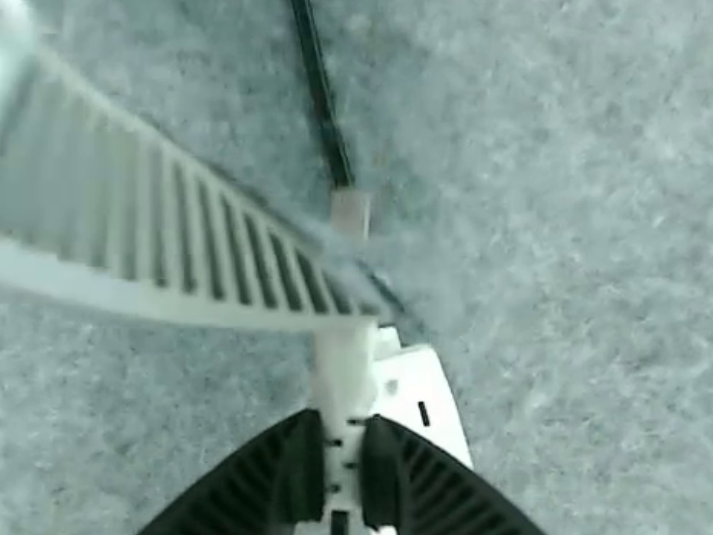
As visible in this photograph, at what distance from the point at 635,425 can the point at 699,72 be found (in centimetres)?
11.3

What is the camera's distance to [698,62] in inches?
8.55

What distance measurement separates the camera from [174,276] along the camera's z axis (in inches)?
2.61

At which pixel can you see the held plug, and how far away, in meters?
(344, 393), 0.126 meters

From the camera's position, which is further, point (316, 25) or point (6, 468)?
point (316, 25)

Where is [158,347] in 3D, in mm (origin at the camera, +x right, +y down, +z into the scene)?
(-54, 22, 191)

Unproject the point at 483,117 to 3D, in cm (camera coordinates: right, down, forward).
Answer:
(3.8, -4.5, 20.9)

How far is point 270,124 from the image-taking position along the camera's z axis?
20.6 centimetres

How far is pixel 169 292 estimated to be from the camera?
6.6cm

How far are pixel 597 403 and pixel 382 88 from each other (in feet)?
0.37

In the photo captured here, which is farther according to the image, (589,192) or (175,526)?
(589,192)

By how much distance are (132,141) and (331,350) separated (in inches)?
2.50

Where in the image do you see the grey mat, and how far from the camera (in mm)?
[657,241], 204 mm

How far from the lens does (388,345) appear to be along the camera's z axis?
0.613ft

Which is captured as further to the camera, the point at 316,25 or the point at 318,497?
the point at 316,25

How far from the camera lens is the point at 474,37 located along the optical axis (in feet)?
0.70

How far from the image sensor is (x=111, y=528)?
0.18 meters

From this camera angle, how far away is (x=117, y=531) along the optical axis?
182 millimetres

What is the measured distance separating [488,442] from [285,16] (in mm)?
138
